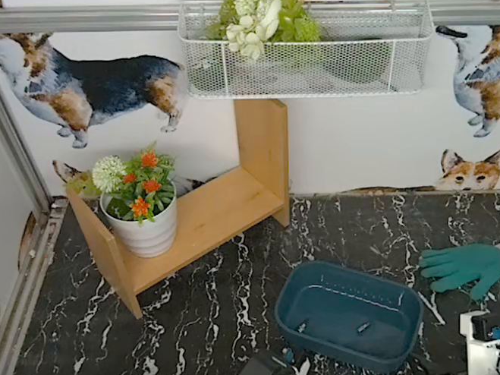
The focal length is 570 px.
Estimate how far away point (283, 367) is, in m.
0.74
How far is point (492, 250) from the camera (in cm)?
114.2
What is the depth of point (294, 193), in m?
1.27
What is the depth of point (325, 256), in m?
1.14
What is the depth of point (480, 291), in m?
1.07
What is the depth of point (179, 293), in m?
1.08
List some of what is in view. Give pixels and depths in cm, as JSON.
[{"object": "teal plastic storage box", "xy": [352, 317], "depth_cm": 105.3}, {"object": "wooden shelf", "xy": [213, 214], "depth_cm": 113.8}, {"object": "white pot with flowers", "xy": [138, 197], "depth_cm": 94.1}, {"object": "green work glove", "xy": [449, 269], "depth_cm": 109.8}]
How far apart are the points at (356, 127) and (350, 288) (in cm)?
33.1
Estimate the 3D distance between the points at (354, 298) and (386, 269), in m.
0.10
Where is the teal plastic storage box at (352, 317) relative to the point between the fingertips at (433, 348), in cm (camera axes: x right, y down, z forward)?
-9.6, -1.8, 21.9
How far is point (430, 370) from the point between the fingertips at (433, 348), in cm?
9.9
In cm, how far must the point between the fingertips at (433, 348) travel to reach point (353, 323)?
21.8
